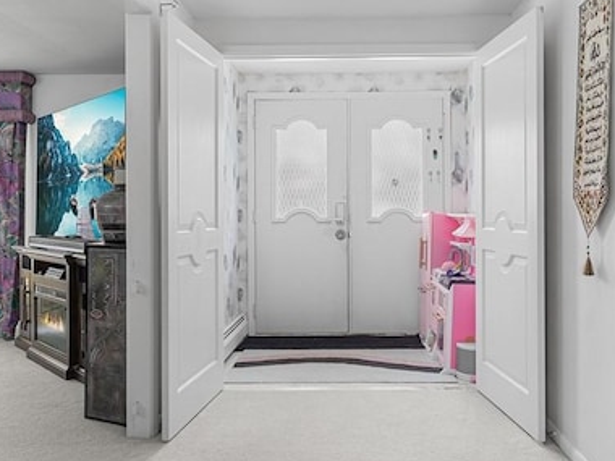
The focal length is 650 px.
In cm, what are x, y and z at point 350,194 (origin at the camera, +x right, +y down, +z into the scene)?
(40, -33, 599)

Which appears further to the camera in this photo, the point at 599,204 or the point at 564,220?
the point at 564,220

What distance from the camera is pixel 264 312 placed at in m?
6.09

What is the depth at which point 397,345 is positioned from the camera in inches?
215

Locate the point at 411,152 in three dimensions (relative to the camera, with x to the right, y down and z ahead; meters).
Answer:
(0.97, -0.72, 5.94)

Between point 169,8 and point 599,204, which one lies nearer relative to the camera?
point 599,204

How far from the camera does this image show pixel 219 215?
4.03 meters

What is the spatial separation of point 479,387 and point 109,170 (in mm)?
3457

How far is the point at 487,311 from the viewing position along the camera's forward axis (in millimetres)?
3730

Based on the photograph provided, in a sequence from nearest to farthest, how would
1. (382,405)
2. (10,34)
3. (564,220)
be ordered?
(564,220), (382,405), (10,34)

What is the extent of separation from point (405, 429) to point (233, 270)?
2.88 meters

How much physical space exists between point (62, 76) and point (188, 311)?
143 inches

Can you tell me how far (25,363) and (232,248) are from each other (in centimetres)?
180

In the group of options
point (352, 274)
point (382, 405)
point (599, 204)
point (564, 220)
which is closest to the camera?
point (599, 204)

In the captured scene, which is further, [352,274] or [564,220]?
[352,274]

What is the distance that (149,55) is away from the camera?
3.42 metres

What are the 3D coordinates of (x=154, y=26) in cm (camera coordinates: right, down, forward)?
(-77, -104, 346)

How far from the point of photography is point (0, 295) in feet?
20.6

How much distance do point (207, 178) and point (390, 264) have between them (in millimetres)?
2552

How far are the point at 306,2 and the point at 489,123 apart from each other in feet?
4.16

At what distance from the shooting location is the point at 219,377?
13.3 ft

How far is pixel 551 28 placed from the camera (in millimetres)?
3183

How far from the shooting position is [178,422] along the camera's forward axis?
336 cm
